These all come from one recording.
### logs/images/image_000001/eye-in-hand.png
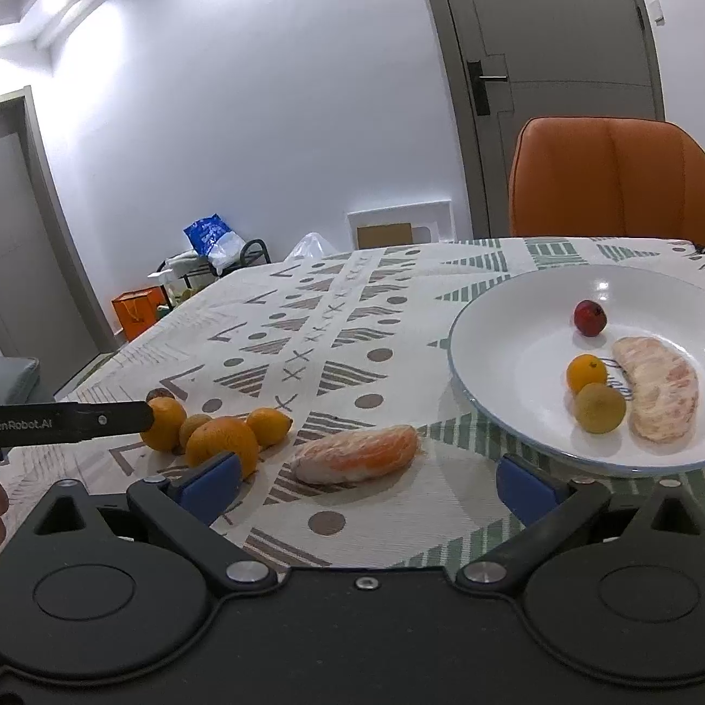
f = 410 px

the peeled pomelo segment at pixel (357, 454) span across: 2.7 centimetres
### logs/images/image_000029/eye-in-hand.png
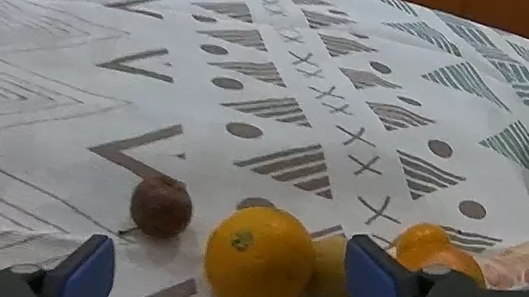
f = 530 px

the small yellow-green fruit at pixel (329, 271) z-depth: 18.6 centimetres
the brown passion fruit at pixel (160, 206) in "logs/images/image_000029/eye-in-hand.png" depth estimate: 19.5 centimetres
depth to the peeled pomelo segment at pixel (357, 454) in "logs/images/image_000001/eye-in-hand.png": 19.6 centimetres
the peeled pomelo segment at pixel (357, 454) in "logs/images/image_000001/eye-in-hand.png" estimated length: 6.9 centimetres
